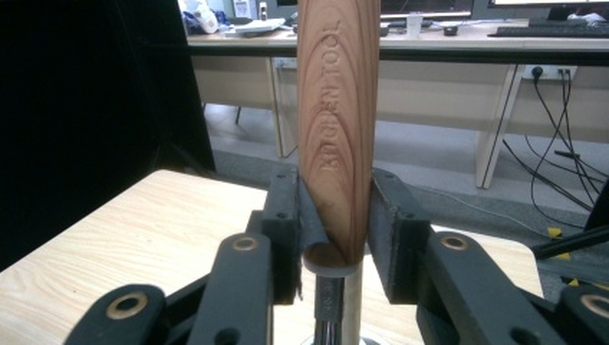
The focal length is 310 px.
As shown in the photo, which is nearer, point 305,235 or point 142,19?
point 305,235

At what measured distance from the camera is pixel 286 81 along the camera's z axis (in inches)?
69.73

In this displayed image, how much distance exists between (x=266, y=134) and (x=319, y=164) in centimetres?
234.7

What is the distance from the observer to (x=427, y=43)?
1038mm

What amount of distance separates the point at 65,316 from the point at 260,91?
5.168 feet

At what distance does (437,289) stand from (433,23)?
6.605 feet

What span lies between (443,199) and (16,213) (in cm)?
183.8

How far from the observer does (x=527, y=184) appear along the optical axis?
67.76 inches

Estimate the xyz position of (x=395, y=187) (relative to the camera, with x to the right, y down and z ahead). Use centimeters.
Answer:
(2.6, 0.4, 9.0)

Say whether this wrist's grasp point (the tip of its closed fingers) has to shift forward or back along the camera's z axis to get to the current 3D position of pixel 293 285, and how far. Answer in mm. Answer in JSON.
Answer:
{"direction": "back", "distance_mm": 34}

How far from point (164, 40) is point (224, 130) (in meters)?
1.19

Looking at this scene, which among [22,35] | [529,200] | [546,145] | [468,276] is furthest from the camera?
[546,145]

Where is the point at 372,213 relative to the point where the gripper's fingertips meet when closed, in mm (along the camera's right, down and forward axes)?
(12, 6, -18)

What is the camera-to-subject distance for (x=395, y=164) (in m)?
2.00

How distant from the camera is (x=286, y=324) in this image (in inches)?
15.59

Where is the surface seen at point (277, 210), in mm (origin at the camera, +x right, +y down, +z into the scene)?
(-6, 10, 78)

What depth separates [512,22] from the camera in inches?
63.56

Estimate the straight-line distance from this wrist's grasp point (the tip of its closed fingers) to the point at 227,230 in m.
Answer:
0.48

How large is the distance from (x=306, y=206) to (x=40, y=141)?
1.36m

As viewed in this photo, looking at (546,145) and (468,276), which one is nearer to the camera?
(468,276)

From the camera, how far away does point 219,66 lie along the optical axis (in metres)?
1.87

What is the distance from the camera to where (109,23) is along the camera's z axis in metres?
1.24

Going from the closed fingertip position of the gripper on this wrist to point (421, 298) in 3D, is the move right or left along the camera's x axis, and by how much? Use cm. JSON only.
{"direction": "right", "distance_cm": 2.0}

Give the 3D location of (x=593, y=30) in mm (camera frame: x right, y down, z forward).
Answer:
(1178, -574, 1266)

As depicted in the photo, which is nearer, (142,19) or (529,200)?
(142,19)

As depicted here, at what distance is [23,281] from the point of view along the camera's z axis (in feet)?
1.63

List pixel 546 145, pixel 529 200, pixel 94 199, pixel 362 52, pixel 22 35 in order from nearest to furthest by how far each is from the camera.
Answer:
pixel 362 52, pixel 22 35, pixel 94 199, pixel 529 200, pixel 546 145
